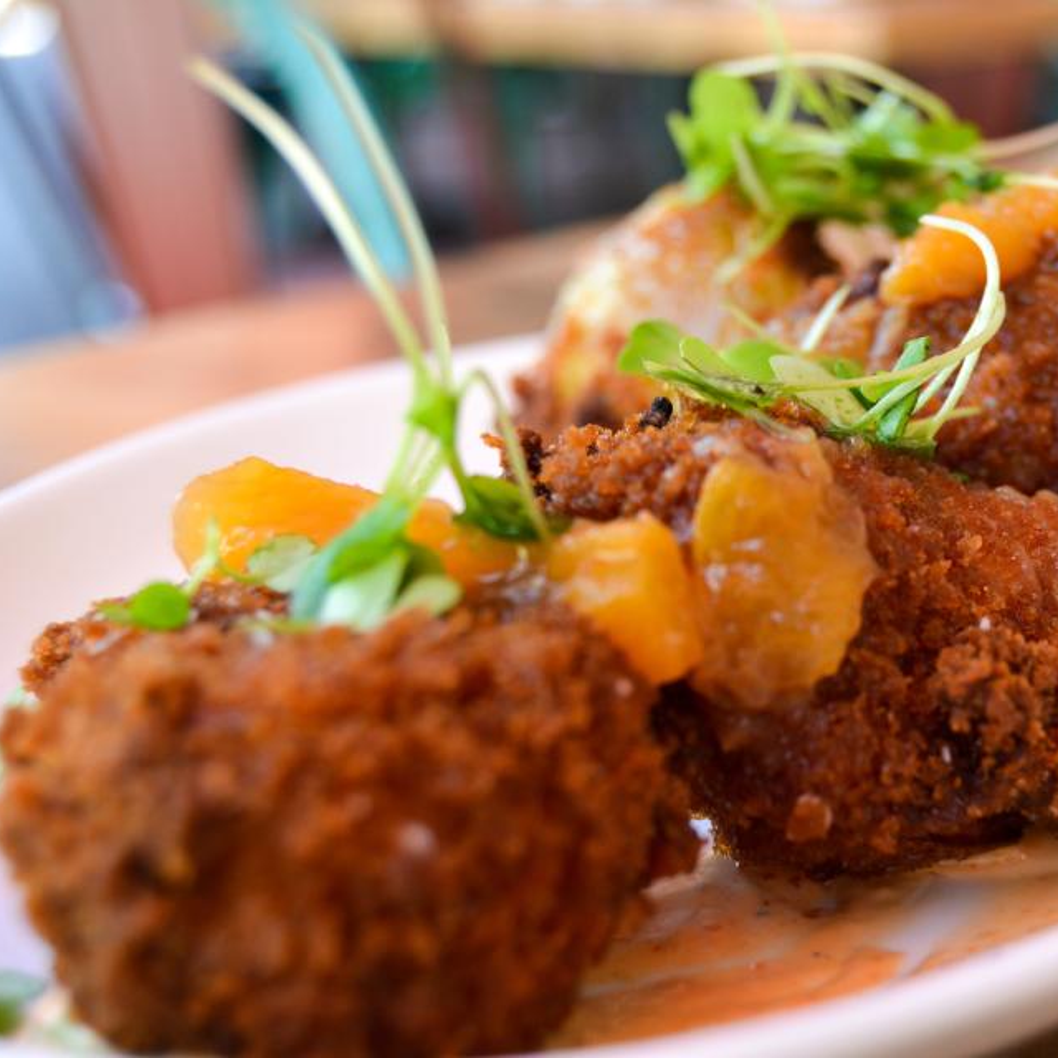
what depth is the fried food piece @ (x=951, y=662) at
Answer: 17.2 centimetres
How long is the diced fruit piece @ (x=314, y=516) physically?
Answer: 2.8 centimetres
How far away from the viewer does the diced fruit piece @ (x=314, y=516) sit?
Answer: 17.4 centimetres
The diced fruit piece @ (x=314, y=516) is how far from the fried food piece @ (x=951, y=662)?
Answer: 5.4 centimetres
